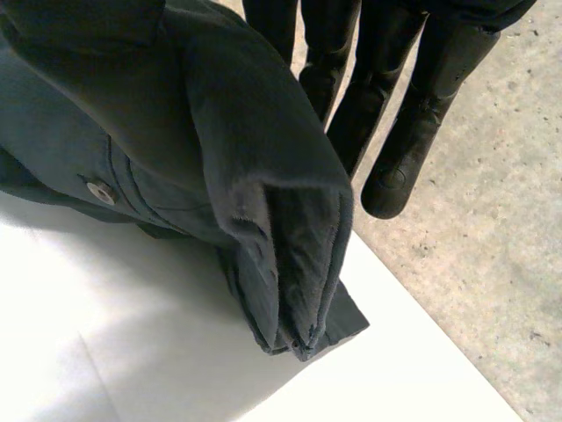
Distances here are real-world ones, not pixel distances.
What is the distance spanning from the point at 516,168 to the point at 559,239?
0.396 feet

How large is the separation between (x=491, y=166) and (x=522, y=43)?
0.191 meters

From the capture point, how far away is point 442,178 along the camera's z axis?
1.939ft

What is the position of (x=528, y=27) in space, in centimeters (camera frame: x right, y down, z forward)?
(38.1, -27.5, 52.2)

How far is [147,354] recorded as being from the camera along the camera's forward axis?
218 millimetres

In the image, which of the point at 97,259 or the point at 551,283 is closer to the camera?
the point at 97,259

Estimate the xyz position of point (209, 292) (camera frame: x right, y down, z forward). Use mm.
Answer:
(-57, 69, 286)

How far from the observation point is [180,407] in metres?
0.208

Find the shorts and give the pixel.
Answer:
(219, 149)

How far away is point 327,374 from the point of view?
1.036 ft

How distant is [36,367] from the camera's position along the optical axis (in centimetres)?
17.7

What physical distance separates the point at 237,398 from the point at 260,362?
1.51 inches

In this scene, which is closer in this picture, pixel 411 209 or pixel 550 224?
pixel 550 224

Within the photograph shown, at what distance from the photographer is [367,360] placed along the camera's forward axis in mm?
376

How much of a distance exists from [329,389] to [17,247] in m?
0.264

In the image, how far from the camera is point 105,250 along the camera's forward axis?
25.4 cm

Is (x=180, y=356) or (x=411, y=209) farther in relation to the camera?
(x=411, y=209)

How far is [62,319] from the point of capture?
0.661 ft
